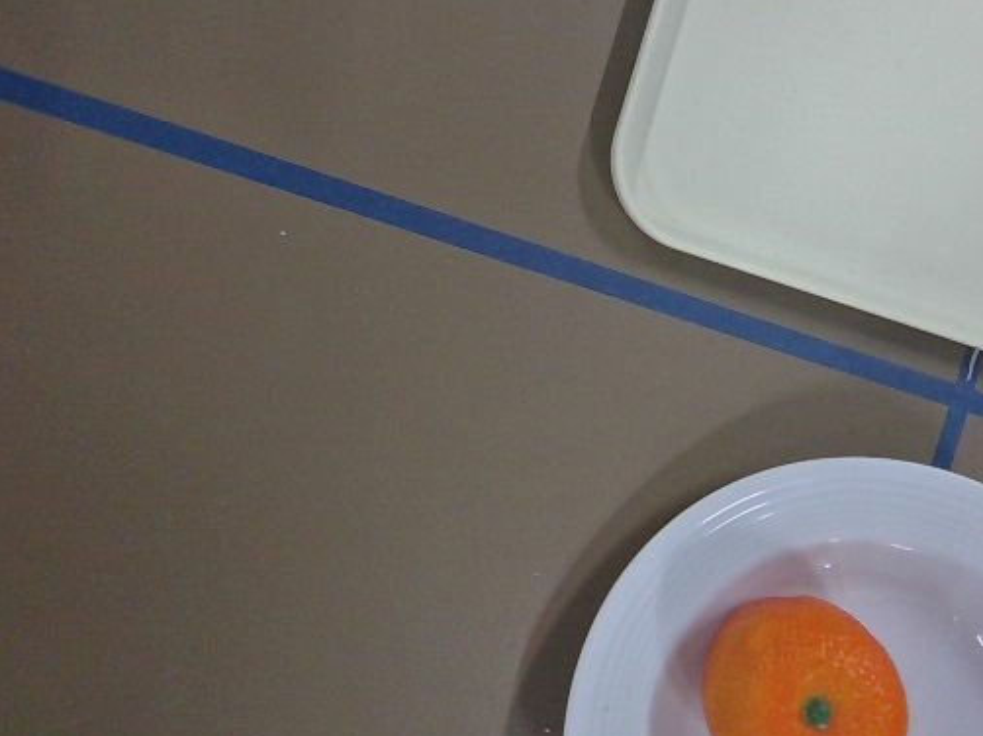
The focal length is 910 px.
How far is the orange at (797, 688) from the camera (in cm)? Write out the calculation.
Actual size ~ 7.3 cm
Opposite edges: (703, 688), (901, 688)
Apparent size = 901 - 703 = 198 px
Depth = focal length * actual size / apparent size = 910 * 7.3 / 198 = 33.6 cm
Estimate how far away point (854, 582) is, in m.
0.352
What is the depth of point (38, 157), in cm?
29.7
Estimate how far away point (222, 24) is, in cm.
30.8
